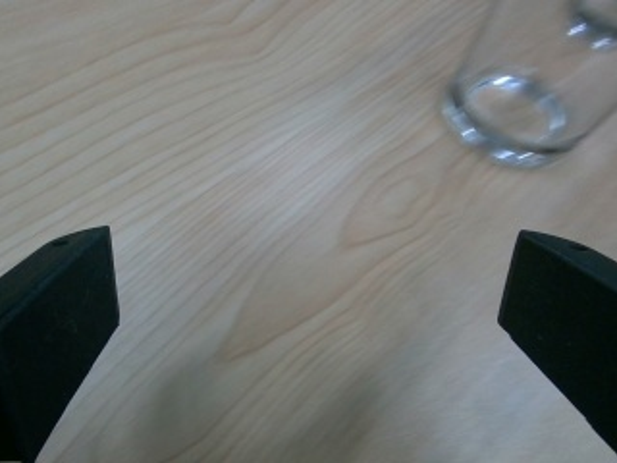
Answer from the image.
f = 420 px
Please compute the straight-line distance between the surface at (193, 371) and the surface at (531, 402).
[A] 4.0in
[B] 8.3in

A

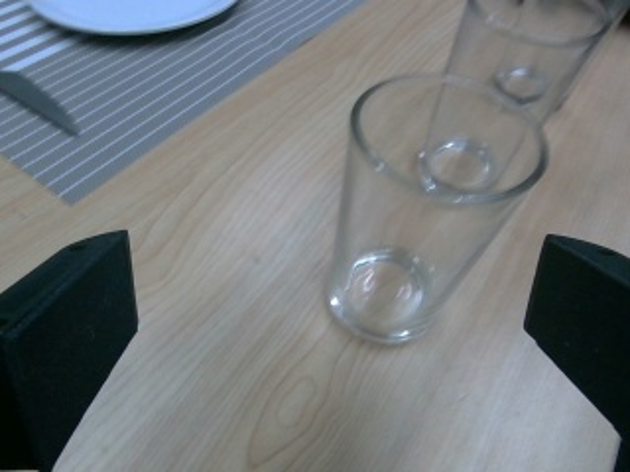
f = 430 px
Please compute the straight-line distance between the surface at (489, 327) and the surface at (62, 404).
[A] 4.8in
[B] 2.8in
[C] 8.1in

C

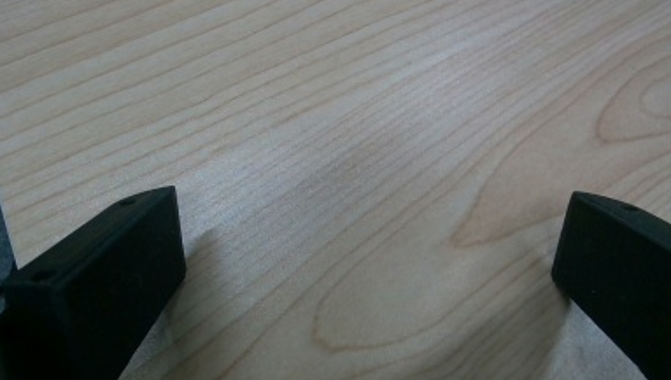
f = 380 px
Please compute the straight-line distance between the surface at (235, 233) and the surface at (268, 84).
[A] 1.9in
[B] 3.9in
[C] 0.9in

A

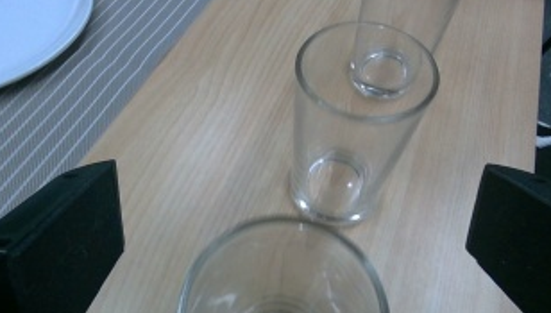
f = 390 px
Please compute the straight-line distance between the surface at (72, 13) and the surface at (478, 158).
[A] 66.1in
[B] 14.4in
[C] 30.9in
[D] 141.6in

B

